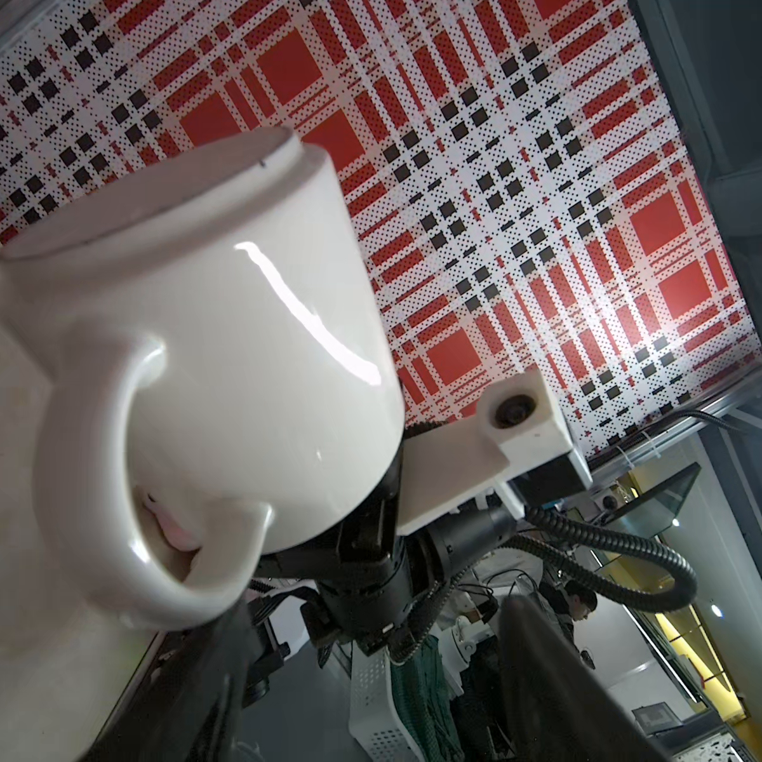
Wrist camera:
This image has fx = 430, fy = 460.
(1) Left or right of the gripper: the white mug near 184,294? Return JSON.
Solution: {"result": "left"}
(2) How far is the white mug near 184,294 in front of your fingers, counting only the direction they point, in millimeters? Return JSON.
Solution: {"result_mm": 10}
